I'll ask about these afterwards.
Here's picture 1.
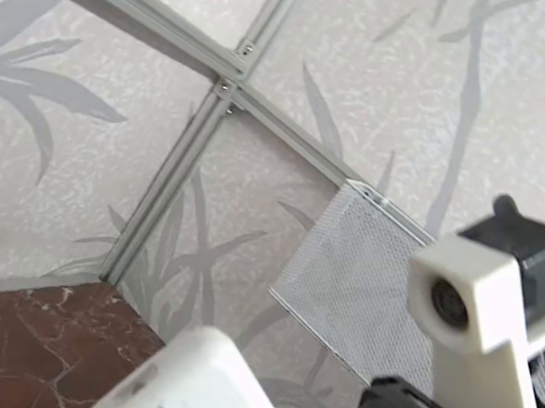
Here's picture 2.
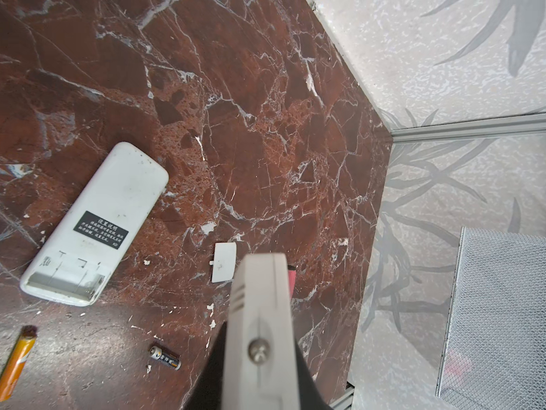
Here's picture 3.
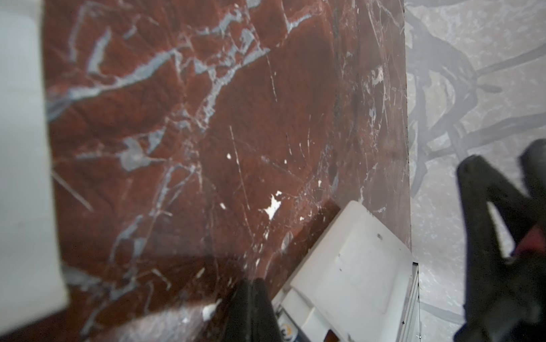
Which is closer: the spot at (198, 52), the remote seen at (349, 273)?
spot at (198, 52)
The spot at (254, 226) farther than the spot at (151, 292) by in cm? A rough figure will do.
4
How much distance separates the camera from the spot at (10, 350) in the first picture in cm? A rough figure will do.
63
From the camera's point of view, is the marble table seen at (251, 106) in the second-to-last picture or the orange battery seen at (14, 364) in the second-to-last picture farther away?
marble table
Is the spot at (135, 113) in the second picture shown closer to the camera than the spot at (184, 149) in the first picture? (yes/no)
Yes.
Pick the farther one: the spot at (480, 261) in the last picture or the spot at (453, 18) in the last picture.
spot at (453, 18) in the last picture
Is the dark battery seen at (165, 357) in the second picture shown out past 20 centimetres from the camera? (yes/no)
Yes.
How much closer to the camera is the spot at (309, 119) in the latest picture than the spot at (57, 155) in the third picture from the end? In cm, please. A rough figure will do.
58
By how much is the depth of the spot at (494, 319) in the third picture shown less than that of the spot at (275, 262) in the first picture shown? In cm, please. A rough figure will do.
77
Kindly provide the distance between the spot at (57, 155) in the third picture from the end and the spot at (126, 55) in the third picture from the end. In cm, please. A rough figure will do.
15
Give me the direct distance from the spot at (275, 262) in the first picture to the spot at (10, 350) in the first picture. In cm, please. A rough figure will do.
40
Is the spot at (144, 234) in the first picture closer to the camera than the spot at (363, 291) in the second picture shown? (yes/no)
No.
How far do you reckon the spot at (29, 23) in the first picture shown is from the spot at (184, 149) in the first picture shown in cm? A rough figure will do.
36
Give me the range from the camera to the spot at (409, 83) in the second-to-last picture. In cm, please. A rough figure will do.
57
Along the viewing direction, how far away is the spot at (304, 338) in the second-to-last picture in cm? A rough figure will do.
47
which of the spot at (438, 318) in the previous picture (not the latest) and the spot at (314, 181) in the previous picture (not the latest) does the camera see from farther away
spot at (438, 318) in the previous picture (not the latest)
